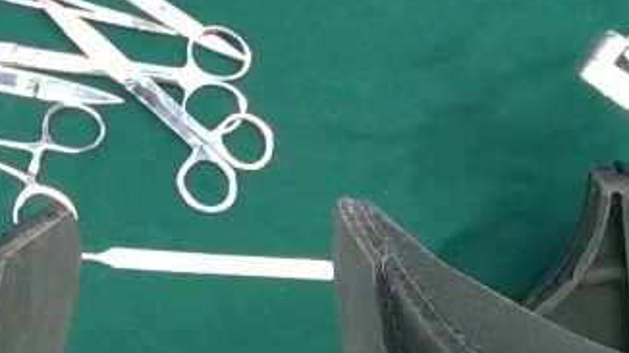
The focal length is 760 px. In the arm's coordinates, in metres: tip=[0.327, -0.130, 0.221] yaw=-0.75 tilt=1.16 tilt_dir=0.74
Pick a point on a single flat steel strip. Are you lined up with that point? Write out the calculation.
Single flat steel strip: pixel (217, 265)
Where the gripper would land, going straight down: (139, 287)
Gap right in the picture ≈ 0.035 m
Gap up in the picture ≈ 0.011 m
Picture right, in the arm's axes = (cos(yaw), sin(yaw)) = (cos(-0.75), sin(-0.75)) = (0.732, -0.682)
Picture up, in the arm's axes = (-sin(yaw), cos(yaw)) = (0.682, 0.732)
Move = gap right * picture right + gap up * picture up = 0.035 * (0.732, -0.682) + 0.011 * (0.682, 0.732) = (0.033, -0.016) m
Target = tip + move = (0.327, -0.130) + (0.033, -0.016) = (0.360, -0.146) m
Length of the move = sqrt(0.033^2 + (-0.016)^2) = 0.037 m
Lined up (within 0.02 m)? 0.037 >= 0.02, so no
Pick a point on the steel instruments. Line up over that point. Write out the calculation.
Steel instruments: pixel (51, 58)
Where the gripper would land, going straight down: (139, 287)
Gap right in the picture ≈ -0.045 m
Gap up in the picture ≈ 0.104 m
Picture right, in the arm's axes = (cos(yaw), sin(yaw)) = (cos(-0.75), sin(-0.75)) = (0.732, -0.682)
Picture up, in the arm's axes = (-sin(yaw), cos(yaw)) = (0.682, 0.732)
Move = gap right * picture right + gap up * picture up = -0.045 * (0.732, -0.682) + 0.104 * (0.682, 0.732) = (0.038, 0.107) m
Target = tip + move = (0.327, -0.130) + (0.038, 0.107) = (0.365, -0.023) m
Length of the move = sqrt(0.038^2 + 0.107^2) = 0.114 m
Already lined up (within 0.02 m)? 0.114 >= 0.02, so no
